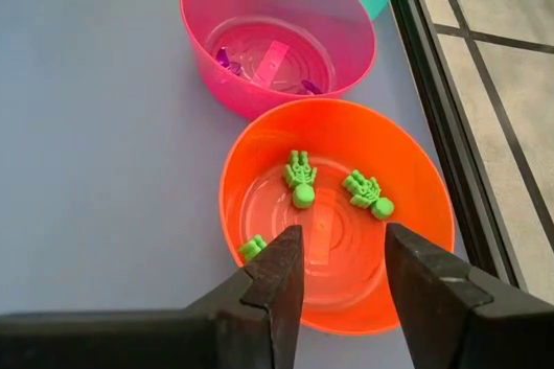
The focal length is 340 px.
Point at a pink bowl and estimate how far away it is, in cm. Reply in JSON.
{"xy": [286, 43], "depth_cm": 25.0}
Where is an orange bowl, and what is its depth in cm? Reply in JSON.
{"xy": [351, 140], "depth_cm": 20.2}
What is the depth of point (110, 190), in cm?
17.4
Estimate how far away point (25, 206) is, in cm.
15.9
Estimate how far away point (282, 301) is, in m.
0.07
